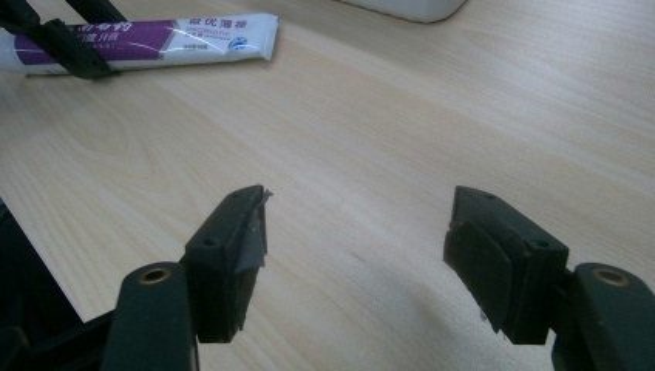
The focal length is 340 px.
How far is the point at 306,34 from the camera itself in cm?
23.3

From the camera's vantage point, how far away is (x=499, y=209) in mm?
80

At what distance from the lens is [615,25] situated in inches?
7.84

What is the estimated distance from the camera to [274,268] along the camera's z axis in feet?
0.480

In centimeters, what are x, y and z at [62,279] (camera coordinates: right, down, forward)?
(-12.4, 4.4, 15.7)

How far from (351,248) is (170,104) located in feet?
0.494

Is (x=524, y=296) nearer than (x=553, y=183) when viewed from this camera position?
Yes

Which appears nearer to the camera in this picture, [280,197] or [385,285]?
[385,285]

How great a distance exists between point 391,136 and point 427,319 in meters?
0.091

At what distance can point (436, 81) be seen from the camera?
0.194 metres

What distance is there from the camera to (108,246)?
163 millimetres

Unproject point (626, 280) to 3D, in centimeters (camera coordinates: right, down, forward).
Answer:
(5.6, 1.8, 6.2)

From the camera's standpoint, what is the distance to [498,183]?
0.506 feet

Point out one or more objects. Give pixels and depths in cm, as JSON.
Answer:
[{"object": "tube", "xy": [155, 39], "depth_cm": 22.0}]

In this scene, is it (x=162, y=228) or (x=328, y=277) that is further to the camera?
(x=162, y=228)

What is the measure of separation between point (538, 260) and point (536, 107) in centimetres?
14.0

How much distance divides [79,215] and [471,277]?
190 mm

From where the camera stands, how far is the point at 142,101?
0.218m
